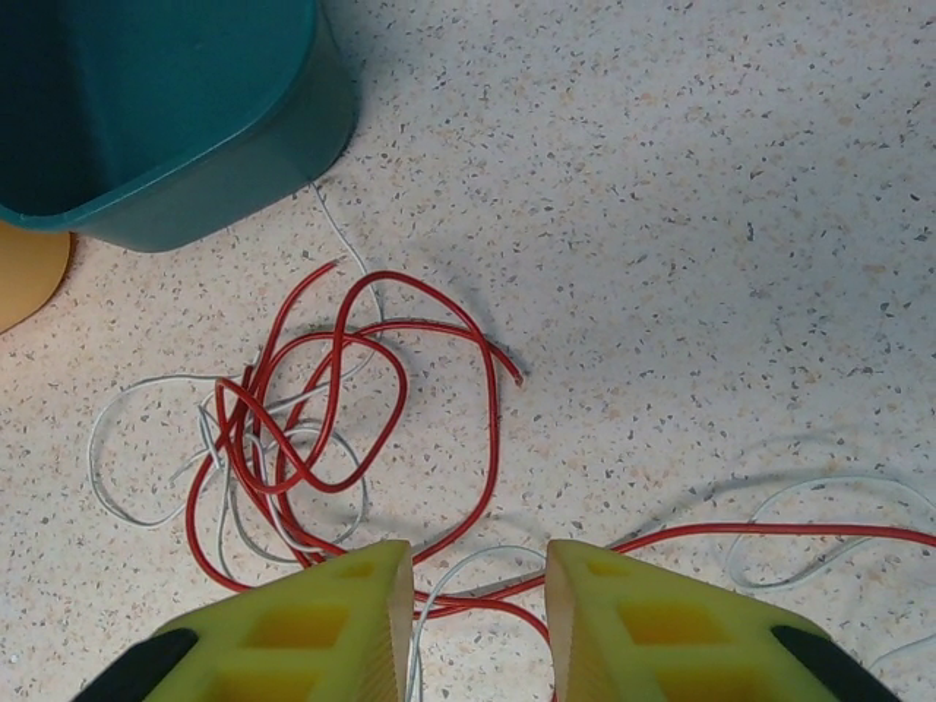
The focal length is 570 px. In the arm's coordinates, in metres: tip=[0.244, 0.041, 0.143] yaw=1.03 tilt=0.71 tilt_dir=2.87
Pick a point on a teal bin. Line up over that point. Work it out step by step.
Teal bin: at (161, 117)
Where the gripper would land: (555, 519)
Gap right in the image ≈ -0.195 m
Gap up in the image ≈ 0.202 m
Image right, in the arm's axes = (cos(yaw), sin(yaw)) = (cos(1.03), sin(1.03)) = (0.515, 0.857)
Image up, in the arm's axes = (-sin(yaw), cos(yaw)) = (-0.857, 0.515)
Move = gap right × image right + gap up × image up = -0.195 × (0.515, 0.857) + 0.202 × (-0.857, 0.515) = (-0.274, -0.063) m
New position = tip + move = (0.244, 0.041) + (-0.274, -0.063) = (-0.030, -0.022) m
Distance to move = √((-0.274)² + (-0.063)²) = 0.281 m
Already lined up (within 0.02 m)? 0.281 ≥ 0.02, so no
